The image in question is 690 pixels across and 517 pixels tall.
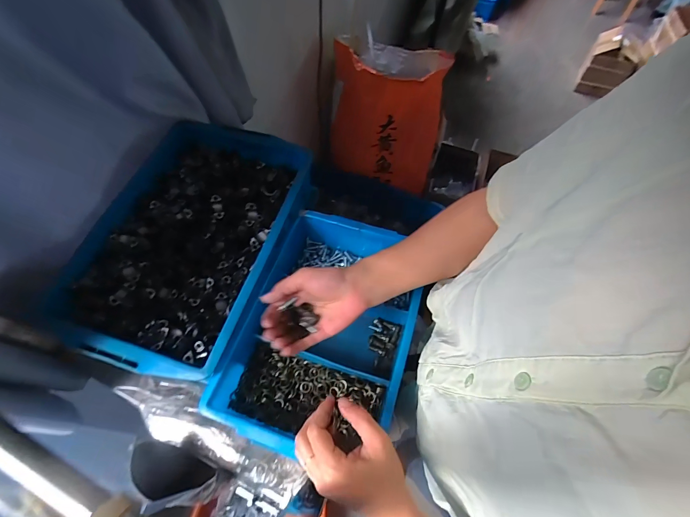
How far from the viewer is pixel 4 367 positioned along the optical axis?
0.433 metres

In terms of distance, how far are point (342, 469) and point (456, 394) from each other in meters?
0.125

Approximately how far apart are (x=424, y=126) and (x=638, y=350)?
4.090 ft

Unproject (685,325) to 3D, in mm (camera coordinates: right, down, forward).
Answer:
(160, 31, 153)

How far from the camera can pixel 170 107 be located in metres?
0.581

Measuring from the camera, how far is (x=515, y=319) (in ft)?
0.767

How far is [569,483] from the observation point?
0.175 metres

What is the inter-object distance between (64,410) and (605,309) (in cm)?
70.8

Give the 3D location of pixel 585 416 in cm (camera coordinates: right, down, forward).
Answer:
(13.5, 8.9, 18.4)

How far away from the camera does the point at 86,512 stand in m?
0.169

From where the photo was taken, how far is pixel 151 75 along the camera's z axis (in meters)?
0.522

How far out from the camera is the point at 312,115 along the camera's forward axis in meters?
1.333

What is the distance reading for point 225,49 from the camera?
72.7cm

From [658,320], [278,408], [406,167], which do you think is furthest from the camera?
[406,167]

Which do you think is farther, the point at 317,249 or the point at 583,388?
the point at 317,249

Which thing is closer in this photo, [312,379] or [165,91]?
[312,379]

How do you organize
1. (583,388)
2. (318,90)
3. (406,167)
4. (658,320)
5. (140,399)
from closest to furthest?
1. (658,320)
2. (583,388)
3. (140,399)
4. (318,90)
5. (406,167)

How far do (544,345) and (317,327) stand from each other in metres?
0.250

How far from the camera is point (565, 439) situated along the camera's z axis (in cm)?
18.6

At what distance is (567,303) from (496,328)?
0.057 m

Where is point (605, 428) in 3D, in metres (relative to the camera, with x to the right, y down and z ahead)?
(0.139, 0.090, 0.173)

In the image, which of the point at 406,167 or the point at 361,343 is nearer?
the point at 361,343

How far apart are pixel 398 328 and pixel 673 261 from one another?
0.403 metres
